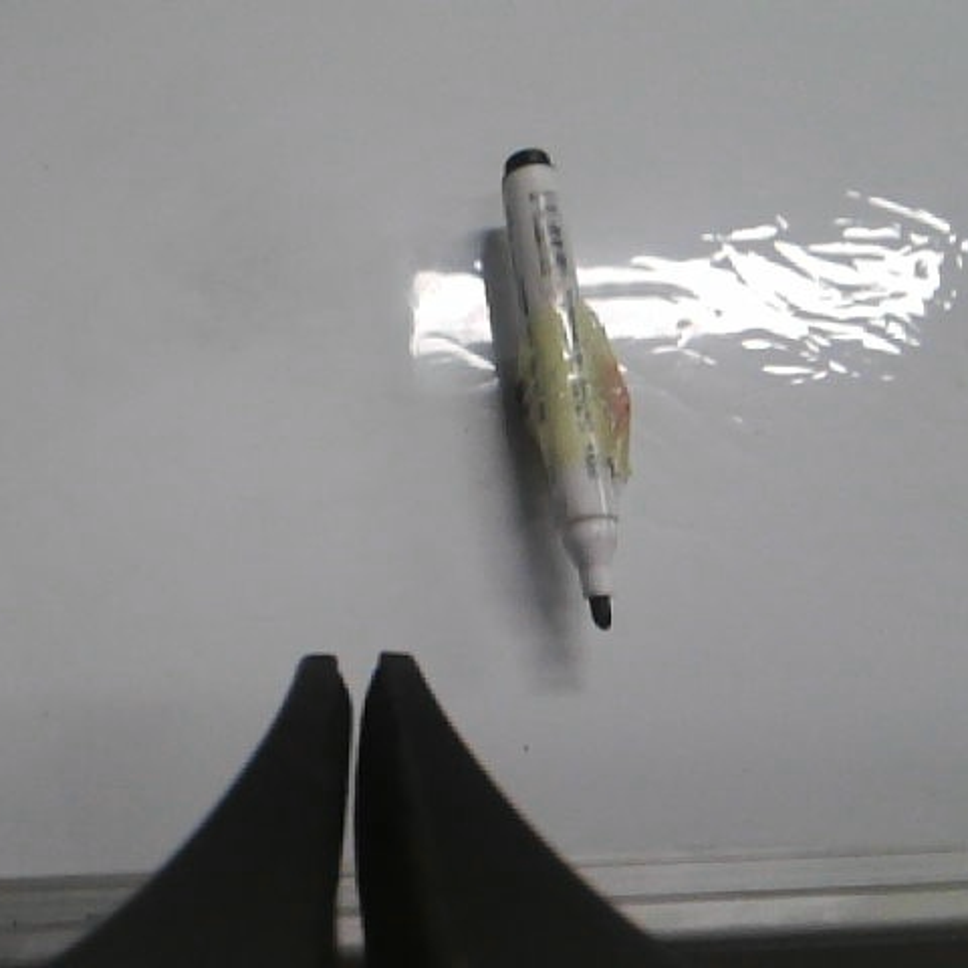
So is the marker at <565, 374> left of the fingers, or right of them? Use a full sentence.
Relative to my fingers, the marker at <565, 374> is on my right.
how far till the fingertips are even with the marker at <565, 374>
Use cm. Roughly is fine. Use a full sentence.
The forward offset of the marker at <565, 374> from the gripper's fingertips along the gripper's axis is 14 cm.
